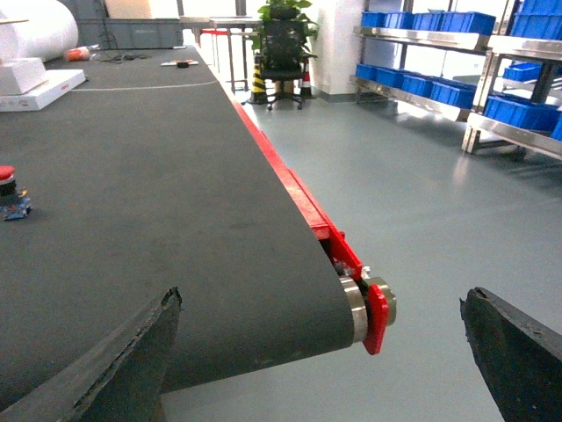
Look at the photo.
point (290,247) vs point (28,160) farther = point (28,160)
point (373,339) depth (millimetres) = 443
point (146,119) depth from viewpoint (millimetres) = 1059
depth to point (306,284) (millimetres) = 439
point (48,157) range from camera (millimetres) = 796
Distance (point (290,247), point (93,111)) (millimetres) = 971
